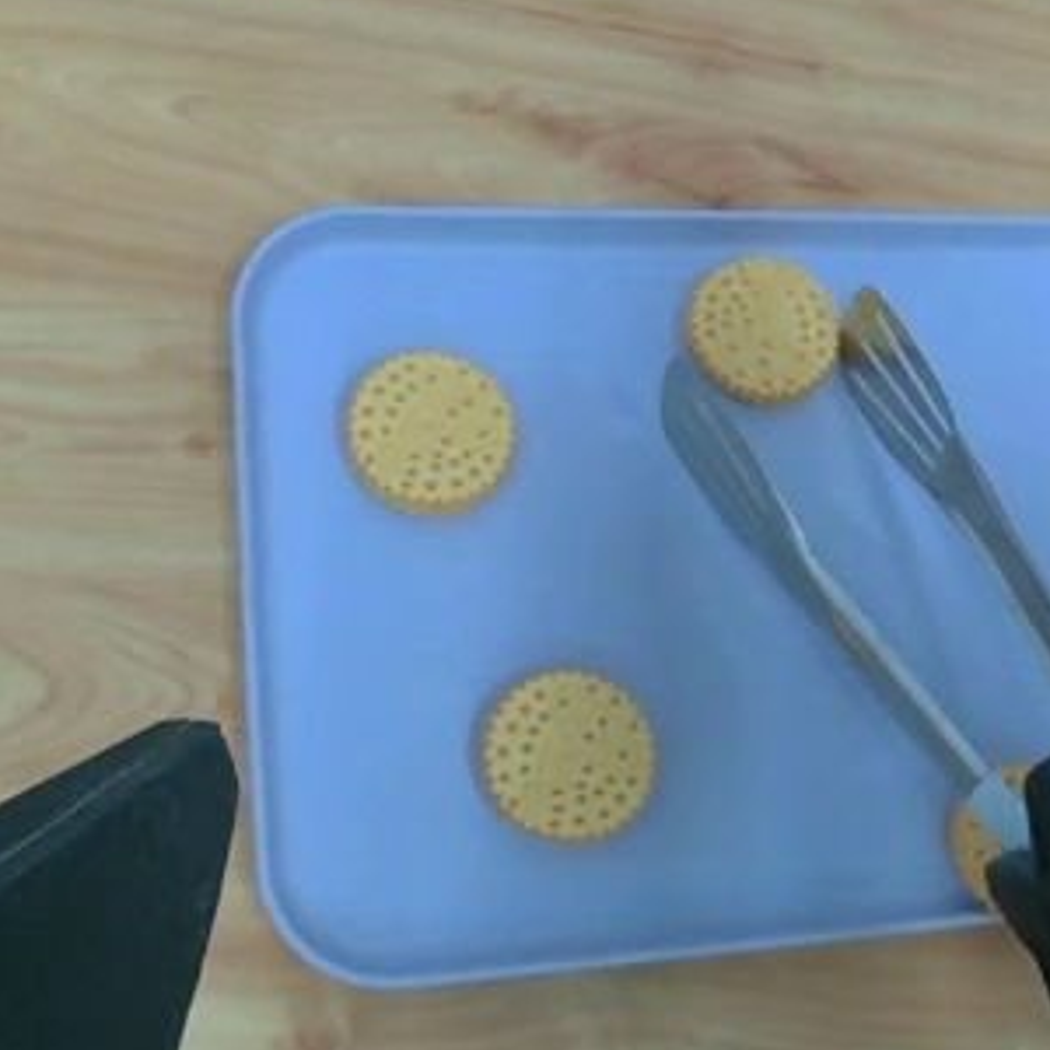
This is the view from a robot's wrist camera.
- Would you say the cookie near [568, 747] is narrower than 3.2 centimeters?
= No
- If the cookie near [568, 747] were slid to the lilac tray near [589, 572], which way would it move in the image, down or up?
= up
